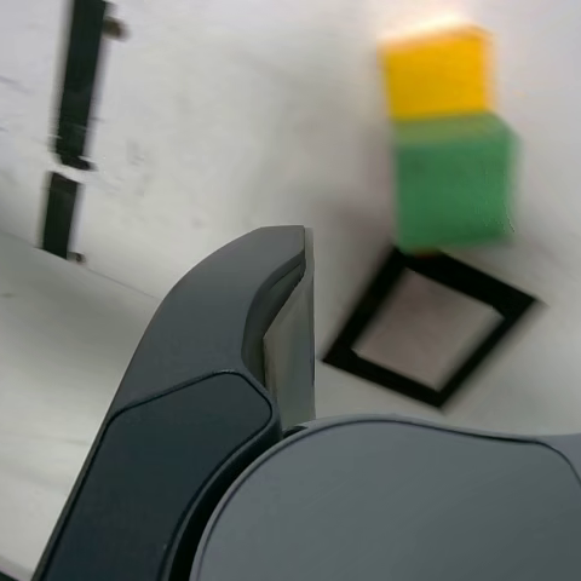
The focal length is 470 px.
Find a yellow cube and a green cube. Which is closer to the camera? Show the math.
Yellow cube: at (435, 69), depth ≈ 18.5 cm
Green cube: at (453, 160), depth ≈ 16.3 cm
Compare the depths: 16.3 < 18.5
Answer: green cube
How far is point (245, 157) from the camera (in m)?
0.245
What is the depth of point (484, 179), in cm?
16.5
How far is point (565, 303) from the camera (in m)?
0.272
